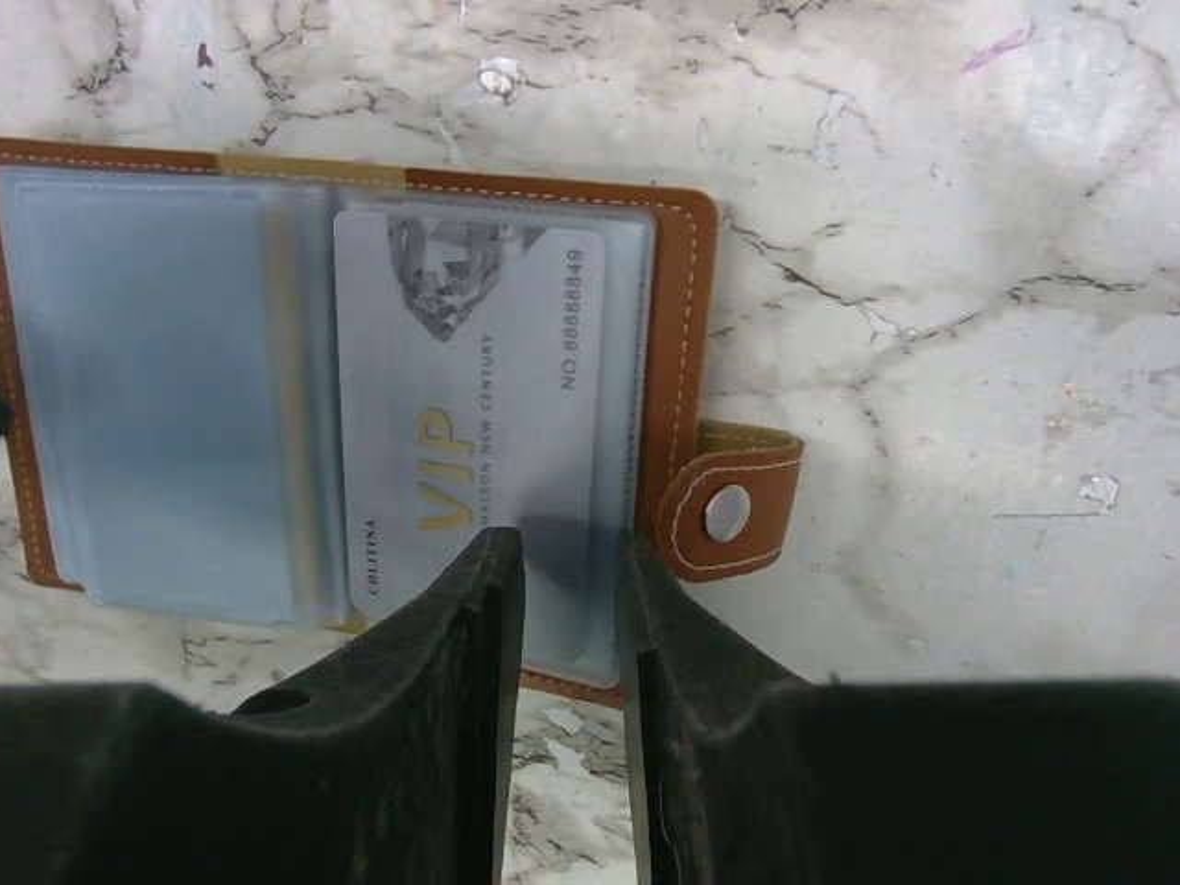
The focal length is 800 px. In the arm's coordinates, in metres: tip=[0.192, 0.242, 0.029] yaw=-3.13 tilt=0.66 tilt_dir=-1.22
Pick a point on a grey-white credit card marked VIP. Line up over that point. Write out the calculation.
Grey-white credit card marked VIP: at (472, 424)
Spot straight below the gripper: (572, 541)
Error right in the image ≈ -0.019 m
Error up in the image ≈ 0.022 m
Image right, in the arm's axes = (cos(yaw), sin(yaw)) = (cos(-3.13), sin(-3.13)) = (-1.000, -0.012)
Image up, in the arm's axes = (-sin(yaw), cos(yaw)) = (0.012, -1.000)
Move = error right × image right + error up × image up = -0.019 × (-1.000, -0.012) + 0.022 × (0.012, -1.000) = (0.019, -0.022) m
Goal = tip + move = (0.192, 0.242) + (0.019, -0.022) = (0.211, 0.220) m
Distance to move = √(0.019² + (-0.022)²) = 0.029 m
Lined up to begin with (within 0.02 m)? 0.029 ≥ 0.02, so no
